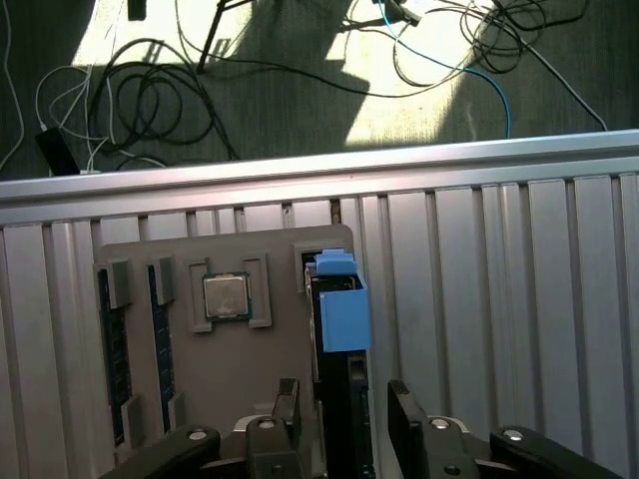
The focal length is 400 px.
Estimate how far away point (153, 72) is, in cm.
114.5
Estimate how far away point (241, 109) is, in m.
1.148
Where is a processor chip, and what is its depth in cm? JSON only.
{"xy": [227, 296], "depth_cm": 30.7}
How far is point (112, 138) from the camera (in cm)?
114.9
